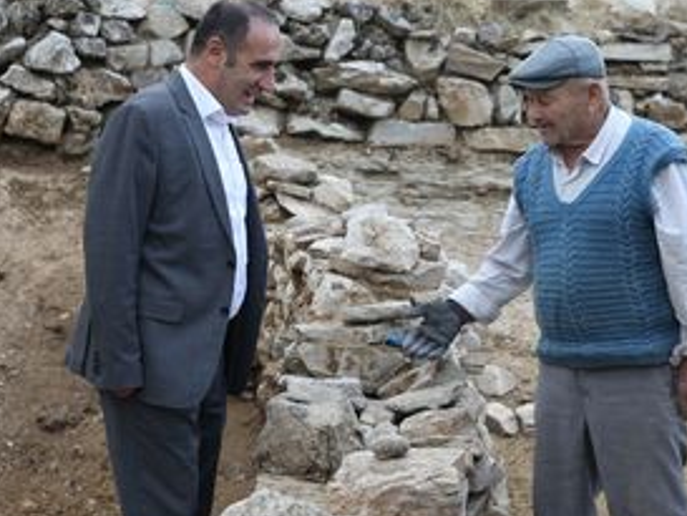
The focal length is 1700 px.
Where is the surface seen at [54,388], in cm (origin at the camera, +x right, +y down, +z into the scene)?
(-131, 59, 769)

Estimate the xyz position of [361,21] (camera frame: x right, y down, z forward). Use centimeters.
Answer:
(11, -147, 1067)

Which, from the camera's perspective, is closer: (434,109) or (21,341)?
(21,341)

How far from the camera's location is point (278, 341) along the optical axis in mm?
6965

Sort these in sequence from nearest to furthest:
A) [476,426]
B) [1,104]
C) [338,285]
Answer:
[476,426]
[338,285]
[1,104]

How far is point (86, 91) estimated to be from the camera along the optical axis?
32.6 ft

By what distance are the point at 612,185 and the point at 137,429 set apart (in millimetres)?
1481

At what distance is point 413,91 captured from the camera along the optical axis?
10759mm

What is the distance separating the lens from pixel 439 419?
5.26m

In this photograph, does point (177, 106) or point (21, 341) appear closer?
point (177, 106)

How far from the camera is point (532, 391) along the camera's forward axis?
322 inches

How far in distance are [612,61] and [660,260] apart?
6.73m

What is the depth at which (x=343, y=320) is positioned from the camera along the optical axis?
6019 millimetres

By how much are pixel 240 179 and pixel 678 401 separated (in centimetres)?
140

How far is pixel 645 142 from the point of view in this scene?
15.6ft

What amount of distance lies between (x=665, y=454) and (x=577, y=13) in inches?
280

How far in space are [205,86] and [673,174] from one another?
4.30 feet

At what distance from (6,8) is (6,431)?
3.36 meters

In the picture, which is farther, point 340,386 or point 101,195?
point 340,386

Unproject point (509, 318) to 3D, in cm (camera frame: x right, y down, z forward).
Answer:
(91, 33, 935)

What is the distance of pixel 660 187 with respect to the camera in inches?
186

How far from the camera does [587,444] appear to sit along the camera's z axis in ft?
16.6

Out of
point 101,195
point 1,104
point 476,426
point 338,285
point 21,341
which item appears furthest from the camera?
point 1,104
